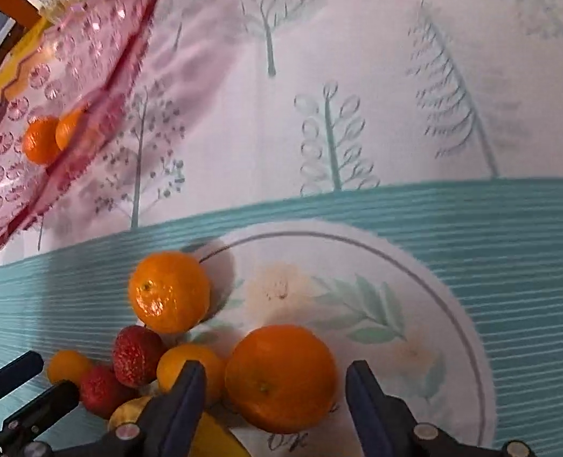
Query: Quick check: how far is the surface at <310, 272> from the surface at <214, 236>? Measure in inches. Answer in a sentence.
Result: The 3D distance between the surface at <310, 272> and the surface at <214, 236> comes to 2.2 in.
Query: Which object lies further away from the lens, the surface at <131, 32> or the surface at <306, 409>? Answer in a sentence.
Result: Comparing the surface at <306, 409> and the surface at <131, 32>, the more distant object is the surface at <131, 32>.
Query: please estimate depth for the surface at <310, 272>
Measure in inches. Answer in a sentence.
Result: The distance between the camera and the surface at <310, 272> comes out to 6.0 in.
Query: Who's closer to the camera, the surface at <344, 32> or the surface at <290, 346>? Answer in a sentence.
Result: In the depth comparison of the surface at <344, 32> and the surface at <290, 346>, the closer one is the surface at <290, 346>.
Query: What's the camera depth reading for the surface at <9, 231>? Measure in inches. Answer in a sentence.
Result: The surface at <9, 231> lies at roughly 5.5 in from the camera.
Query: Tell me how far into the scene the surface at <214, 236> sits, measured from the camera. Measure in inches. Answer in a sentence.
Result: From the look of it, the surface at <214, 236> is 6.9 in from the camera.
